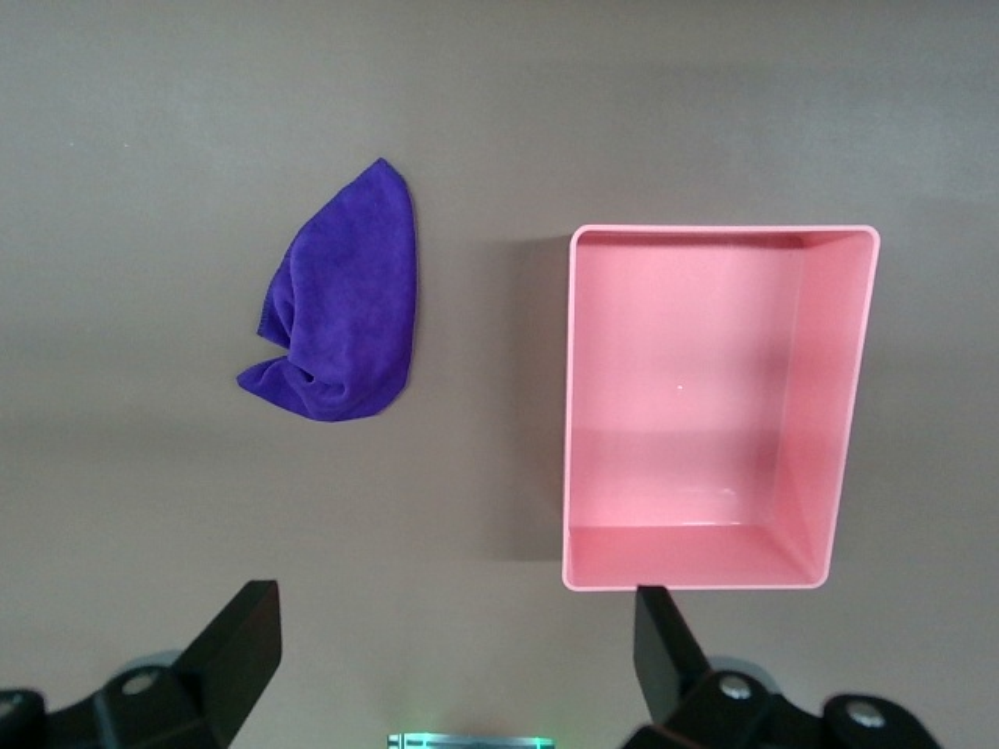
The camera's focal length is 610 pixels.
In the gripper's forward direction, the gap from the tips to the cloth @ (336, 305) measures 404 mm.
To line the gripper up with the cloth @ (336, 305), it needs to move 139 mm left.
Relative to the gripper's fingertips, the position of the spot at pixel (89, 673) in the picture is lower.
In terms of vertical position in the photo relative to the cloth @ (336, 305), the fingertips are further down.
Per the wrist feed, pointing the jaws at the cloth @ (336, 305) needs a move up.
